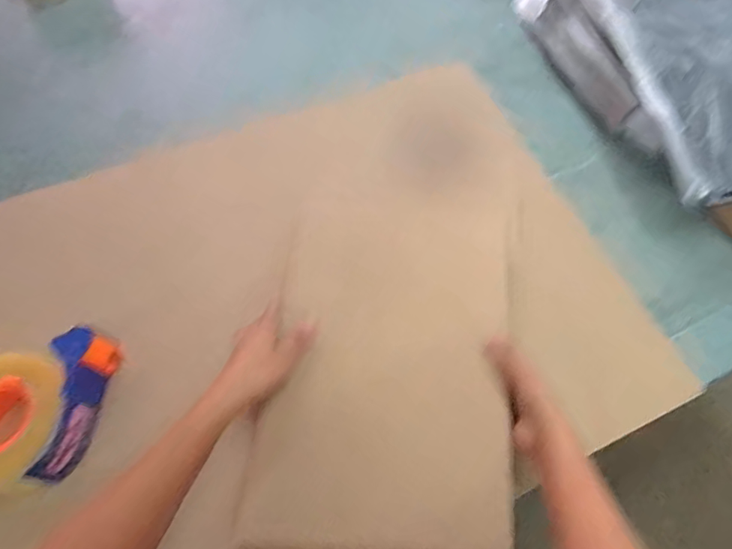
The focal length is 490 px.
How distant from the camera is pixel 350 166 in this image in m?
0.619

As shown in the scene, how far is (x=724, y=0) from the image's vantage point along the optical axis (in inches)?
25.91

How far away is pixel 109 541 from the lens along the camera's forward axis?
0.416m

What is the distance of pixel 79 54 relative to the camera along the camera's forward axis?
904 millimetres

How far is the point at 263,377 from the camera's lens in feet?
1.641

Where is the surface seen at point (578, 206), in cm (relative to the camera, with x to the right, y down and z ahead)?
(29.4, -9.3, 64.3)

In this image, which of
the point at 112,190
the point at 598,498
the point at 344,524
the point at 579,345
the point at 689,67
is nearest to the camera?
the point at 598,498

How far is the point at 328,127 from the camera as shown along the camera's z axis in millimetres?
680

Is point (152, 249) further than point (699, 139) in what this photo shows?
Yes

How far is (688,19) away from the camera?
64.0 centimetres

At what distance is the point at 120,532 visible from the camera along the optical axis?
419 millimetres

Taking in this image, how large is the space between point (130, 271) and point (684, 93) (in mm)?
761

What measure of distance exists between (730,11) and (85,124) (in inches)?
38.49

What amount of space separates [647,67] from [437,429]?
21.19 inches

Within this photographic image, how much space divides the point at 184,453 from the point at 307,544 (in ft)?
0.496

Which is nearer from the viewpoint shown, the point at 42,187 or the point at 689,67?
the point at 689,67

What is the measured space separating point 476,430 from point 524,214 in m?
0.271

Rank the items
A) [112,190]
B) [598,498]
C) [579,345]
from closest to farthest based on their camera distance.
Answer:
[598,498]
[579,345]
[112,190]

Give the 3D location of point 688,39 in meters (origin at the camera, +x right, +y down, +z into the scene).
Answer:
(0.440, -0.321, 0.621)

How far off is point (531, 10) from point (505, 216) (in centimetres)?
46.5

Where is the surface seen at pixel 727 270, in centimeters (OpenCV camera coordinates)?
(46.9, -0.5, 57.9)

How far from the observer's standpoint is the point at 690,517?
1.281m

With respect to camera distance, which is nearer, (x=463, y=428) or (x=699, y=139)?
(x=463, y=428)
